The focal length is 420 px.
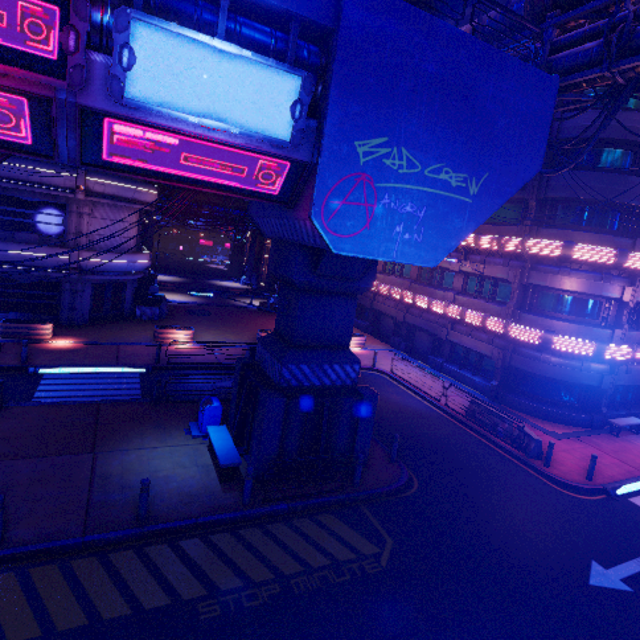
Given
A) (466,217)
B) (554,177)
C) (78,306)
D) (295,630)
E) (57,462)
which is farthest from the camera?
(78,306)

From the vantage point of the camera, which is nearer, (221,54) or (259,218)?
(221,54)

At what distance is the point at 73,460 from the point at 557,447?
1905cm

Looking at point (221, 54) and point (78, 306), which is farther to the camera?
point (78, 306)

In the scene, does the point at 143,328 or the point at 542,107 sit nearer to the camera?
the point at 542,107

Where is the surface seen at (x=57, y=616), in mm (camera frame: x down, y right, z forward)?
(5602, -4945, 8832)

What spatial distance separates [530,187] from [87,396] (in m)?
23.9

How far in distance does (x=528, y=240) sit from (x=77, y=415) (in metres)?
22.1

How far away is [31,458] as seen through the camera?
1332 centimetres

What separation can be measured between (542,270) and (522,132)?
12228mm

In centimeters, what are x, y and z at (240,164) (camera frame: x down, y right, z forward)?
(-358, -179, 958)

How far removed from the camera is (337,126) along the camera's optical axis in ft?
31.1

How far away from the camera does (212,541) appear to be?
1119cm

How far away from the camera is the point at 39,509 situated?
1129cm

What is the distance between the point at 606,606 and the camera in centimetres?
1057

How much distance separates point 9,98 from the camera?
762 centimetres

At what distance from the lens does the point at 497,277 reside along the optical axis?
24297 mm

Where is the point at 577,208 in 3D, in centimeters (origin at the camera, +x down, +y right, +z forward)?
(-590, 1354, 2098)

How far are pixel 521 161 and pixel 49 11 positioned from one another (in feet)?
38.0

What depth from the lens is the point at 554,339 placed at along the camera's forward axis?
2099cm

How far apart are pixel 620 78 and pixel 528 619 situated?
15.2 meters

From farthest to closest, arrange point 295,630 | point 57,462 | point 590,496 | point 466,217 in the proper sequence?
point 590,496
point 57,462
point 466,217
point 295,630

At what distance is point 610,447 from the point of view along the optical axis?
19843mm
